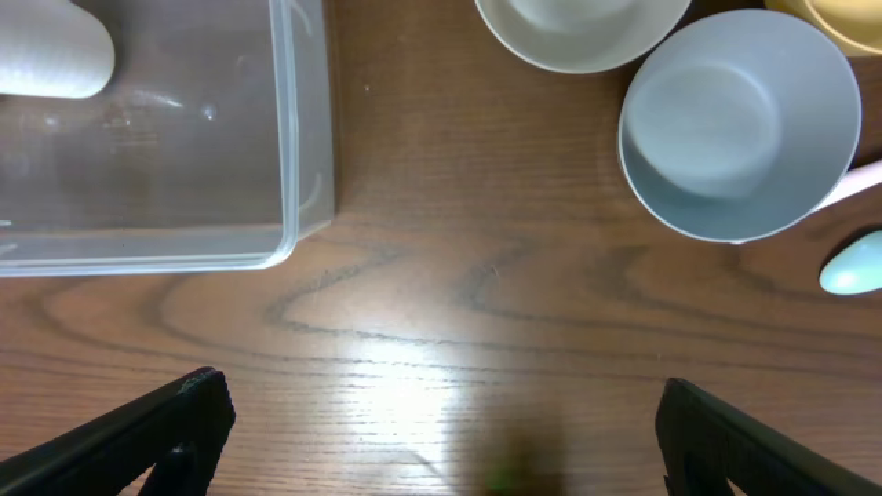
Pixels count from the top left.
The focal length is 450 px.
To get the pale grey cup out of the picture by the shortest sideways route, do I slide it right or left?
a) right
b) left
a
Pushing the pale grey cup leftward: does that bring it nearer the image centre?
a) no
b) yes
b
